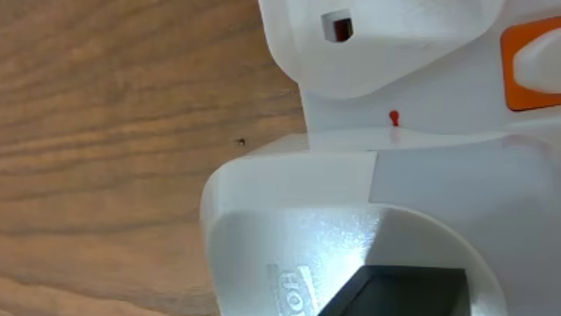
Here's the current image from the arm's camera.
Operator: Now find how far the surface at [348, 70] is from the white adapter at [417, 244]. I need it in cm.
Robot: Looks like 4.3 centimeters.
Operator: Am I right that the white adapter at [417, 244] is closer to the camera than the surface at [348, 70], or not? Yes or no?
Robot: Yes
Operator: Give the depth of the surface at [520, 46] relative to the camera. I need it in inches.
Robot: The depth is 3.3 inches.
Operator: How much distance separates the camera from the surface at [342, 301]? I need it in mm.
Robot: Somewhere near 63 millimeters.
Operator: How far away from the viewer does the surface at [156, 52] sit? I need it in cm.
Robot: About 15.7 centimeters from the camera.
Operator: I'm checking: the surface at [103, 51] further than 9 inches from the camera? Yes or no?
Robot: No
